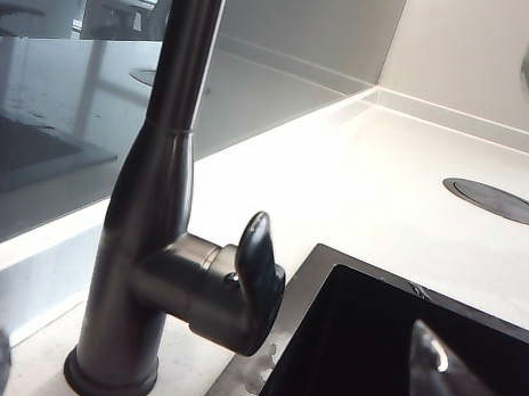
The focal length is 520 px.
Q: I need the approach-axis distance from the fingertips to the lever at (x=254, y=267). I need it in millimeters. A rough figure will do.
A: 70 mm
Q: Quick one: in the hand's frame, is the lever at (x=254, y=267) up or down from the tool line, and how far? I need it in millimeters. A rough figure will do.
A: 47 mm down
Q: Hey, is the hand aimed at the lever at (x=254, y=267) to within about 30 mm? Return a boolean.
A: false
